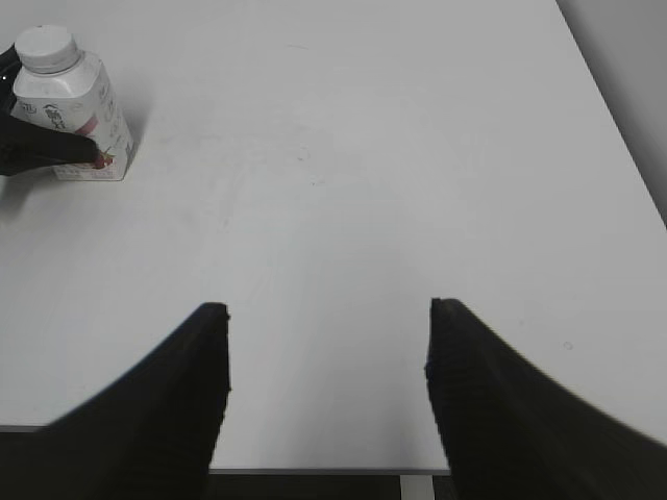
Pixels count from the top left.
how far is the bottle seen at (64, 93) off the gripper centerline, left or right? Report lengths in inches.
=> 7.3 inches left
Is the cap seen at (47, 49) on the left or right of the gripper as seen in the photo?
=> Left
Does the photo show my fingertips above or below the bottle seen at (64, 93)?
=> Below
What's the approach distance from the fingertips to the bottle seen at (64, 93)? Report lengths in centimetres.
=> 28.3 centimetres
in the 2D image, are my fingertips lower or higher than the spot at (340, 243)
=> Lower
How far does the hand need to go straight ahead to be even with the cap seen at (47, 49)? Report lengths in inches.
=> 10.9 inches
